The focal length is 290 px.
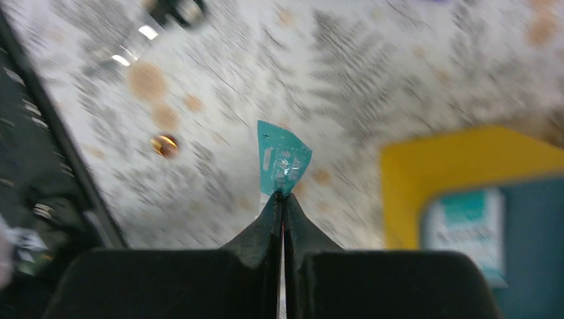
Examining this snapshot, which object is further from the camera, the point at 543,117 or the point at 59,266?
the point at 59,266

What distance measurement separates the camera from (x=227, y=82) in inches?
12.16

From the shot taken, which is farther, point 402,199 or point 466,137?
point 466,137

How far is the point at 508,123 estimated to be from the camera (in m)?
0.330

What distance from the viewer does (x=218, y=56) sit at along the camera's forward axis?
298mm

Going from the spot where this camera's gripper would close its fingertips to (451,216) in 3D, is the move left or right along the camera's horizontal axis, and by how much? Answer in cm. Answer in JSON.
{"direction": "right", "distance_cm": 14.3}

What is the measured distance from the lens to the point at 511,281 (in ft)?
0.948

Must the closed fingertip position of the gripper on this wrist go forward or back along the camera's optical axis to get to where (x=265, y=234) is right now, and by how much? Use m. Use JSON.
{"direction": "back", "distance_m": 0.061}

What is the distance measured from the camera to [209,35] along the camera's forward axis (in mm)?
290

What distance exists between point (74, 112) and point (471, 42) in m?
0.435

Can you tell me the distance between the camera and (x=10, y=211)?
0.369 m

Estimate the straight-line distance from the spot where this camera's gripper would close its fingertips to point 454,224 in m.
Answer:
0.181

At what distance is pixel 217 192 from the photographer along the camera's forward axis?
36.5 cm

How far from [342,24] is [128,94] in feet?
0.785

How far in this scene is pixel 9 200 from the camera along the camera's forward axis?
36.2 centimetres

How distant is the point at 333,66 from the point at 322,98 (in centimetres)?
3.6

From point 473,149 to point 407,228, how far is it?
103 mm

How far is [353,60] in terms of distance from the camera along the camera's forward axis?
0.300m

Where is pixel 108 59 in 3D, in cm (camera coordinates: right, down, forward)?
(-18.5, -10.8, 29.8)

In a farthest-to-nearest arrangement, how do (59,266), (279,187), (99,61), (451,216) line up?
1. (59,266)
2. (99,61)
3. (451,216)
4. (279,187)

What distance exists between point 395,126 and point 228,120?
0.191 m

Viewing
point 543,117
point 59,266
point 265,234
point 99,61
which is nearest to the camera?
point 265,234

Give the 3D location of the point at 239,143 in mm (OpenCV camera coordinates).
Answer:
(-53, -22, 338)

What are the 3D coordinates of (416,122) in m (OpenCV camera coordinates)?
(0.151, -0.046, 0.329)

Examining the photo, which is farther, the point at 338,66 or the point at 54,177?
the point at 54,177

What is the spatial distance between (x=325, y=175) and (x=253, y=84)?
0.139 m

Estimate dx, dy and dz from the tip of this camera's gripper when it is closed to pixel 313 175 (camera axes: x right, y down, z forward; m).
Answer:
(0.036, -0.003, 0.206)
